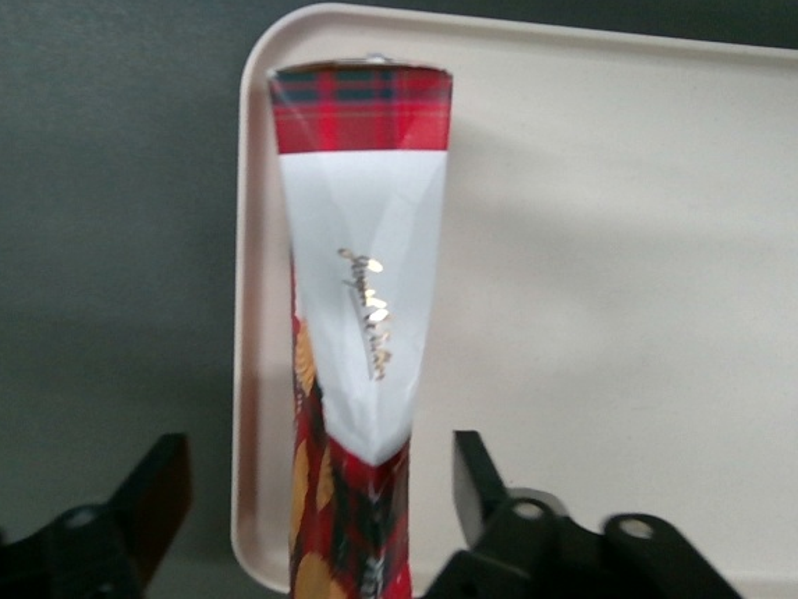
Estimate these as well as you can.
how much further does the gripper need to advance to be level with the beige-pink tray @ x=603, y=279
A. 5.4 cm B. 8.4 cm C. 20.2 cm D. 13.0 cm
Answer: B.
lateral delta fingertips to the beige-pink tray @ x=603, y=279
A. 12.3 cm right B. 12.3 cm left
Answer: A.
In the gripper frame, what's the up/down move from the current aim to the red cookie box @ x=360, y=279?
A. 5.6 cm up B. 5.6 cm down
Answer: A.
